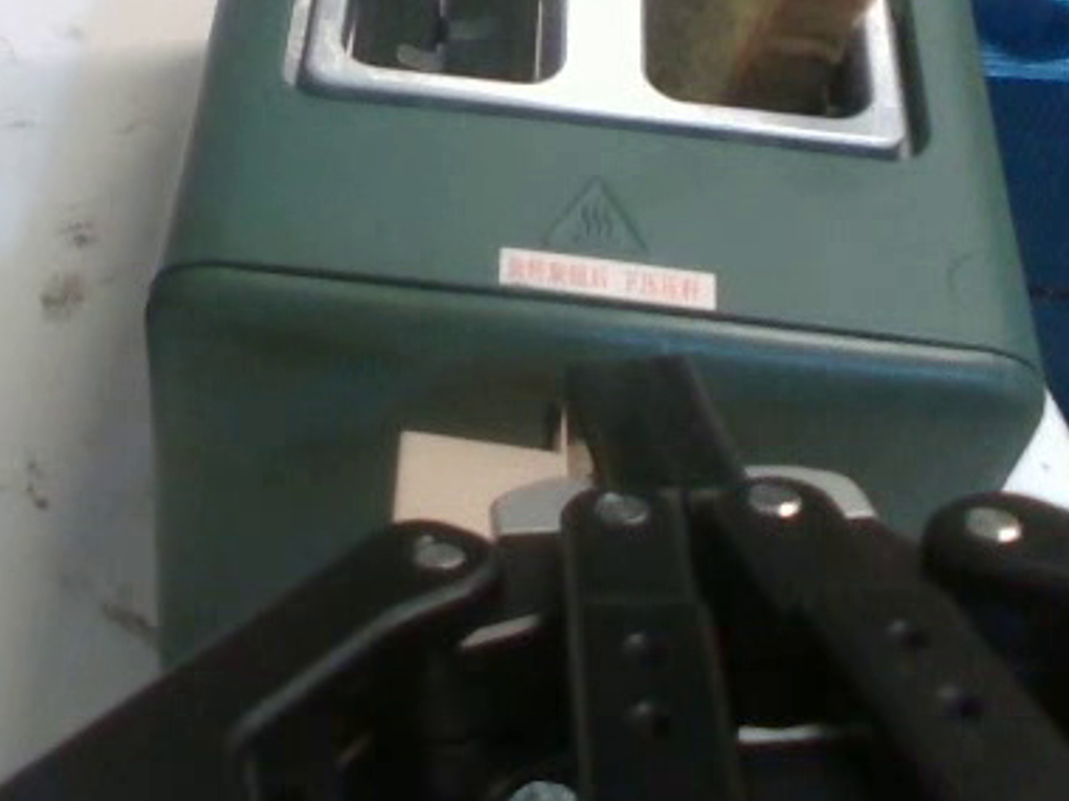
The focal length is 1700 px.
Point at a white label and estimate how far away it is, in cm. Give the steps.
Location: (540, 272)
Edge pixels: (501, 266), (714, 292)
Apparent size = sqrt((714 - 501)^2 + (292 - 266)^2) = 215 px
Real size: about 3.0 cm
Distance = focal length * real size / apparent size = 1700 * 3.0 / 215 = 23.7 cm
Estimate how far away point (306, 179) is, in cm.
24.9
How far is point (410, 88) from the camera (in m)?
0.261
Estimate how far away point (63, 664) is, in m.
0.366
